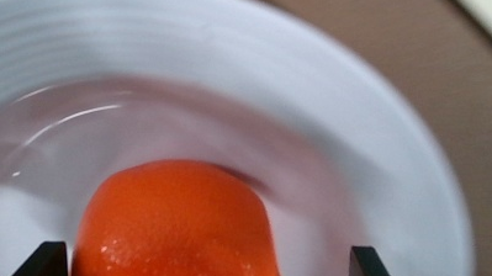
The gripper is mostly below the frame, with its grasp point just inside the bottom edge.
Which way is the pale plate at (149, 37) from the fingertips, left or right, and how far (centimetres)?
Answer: left by 1.5 centimetres
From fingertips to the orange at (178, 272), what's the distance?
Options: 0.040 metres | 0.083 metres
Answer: 0.040 metres
